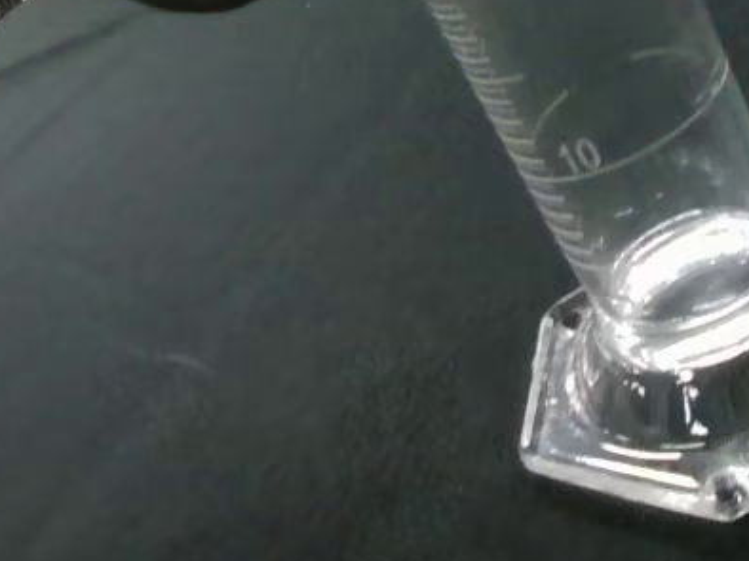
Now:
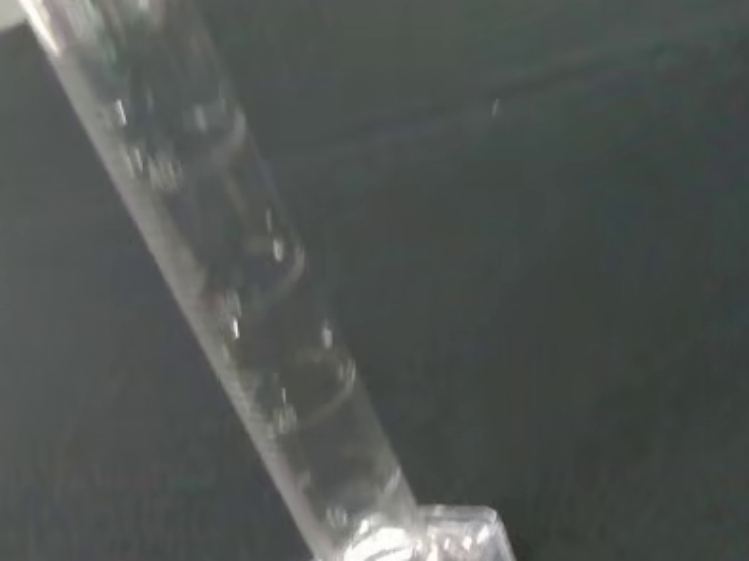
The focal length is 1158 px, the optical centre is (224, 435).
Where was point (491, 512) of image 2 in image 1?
out of view
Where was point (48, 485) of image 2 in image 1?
[267, 212]
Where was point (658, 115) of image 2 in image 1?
out of view
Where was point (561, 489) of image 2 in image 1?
out of view
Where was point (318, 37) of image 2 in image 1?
out of view
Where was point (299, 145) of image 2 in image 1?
out of view
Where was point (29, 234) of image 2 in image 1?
out of view
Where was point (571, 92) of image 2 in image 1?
out of view
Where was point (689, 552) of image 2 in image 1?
out of view
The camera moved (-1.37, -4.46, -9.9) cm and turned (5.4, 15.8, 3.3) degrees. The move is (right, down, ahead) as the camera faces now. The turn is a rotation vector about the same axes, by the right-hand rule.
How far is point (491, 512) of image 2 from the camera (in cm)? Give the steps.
Match in image 1: out of view, so can't triangulate
Depth ≈ 28.9 cm
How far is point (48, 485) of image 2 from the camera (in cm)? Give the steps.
Match in image 1: (267, 212)
Lens distortion: small
Corrected for the turn = (267, 212) rotated by (-5.4, -15.8, -3.3) degrees = (-66, 326)
Parallax in y = 326 - 485 = -159 px
Pixels from centre = 326 - 435 = -109 px
Depth = (focal length * move down - pixels from centre * move ahead) / parallax = (1158 * (-4.46) - (-109) * (-9.9)) / (-159) = (-5164.68 - 1079.1) / (-159) = -6243.78 / (-159) = 39.3 cm
